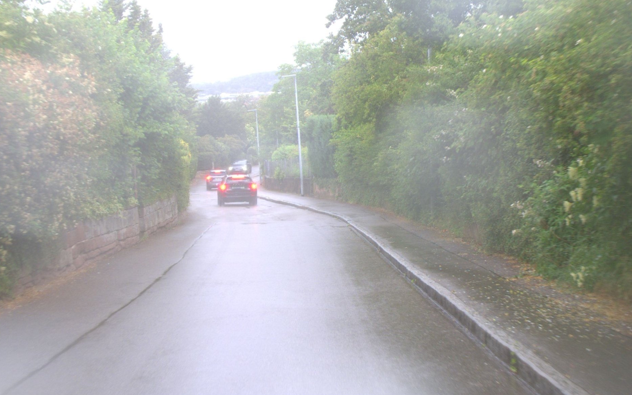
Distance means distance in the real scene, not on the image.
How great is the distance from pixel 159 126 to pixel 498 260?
1084cm

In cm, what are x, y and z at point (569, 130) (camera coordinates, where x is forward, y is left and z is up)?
(954, -209, 55)

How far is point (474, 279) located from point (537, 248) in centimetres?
108

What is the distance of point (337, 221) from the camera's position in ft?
127

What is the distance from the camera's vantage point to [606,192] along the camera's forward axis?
37.7 feet

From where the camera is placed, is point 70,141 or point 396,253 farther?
point 396,253

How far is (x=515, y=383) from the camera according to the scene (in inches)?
355

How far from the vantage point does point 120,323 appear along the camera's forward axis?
12.7 m

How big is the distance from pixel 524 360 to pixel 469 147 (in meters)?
10.5

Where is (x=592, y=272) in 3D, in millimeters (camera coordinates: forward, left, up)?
(12759, -3044, -818)

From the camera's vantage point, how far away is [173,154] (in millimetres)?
32036

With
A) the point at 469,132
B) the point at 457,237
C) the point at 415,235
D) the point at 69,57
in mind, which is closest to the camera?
the point at 69,57

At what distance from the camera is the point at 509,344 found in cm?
994

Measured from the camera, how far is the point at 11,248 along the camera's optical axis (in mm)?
13511

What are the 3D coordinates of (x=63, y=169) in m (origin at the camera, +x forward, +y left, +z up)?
(15.25, 3.34, 0.36)

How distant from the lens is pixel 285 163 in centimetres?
7577

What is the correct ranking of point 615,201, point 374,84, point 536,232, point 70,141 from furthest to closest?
point 374,84, point 536,232, point 70,141, point 615,201

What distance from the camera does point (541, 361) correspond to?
8943mm

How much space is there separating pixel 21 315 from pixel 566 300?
20.4 ft

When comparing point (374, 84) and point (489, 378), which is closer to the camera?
point (489, 378)

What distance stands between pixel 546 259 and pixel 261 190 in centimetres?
3812

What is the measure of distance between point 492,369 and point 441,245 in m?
13.6

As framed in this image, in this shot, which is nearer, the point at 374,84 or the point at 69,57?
the point at 69,57
